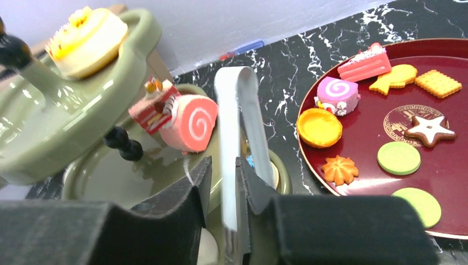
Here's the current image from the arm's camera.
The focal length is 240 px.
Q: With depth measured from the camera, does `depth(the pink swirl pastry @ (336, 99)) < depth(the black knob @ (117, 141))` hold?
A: No.
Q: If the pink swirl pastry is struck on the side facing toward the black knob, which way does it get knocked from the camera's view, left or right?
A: Right.
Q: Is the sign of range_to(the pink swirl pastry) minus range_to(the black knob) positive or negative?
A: Positive.
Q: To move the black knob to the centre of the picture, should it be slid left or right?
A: Right.
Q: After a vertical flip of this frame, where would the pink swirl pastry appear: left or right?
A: Right.
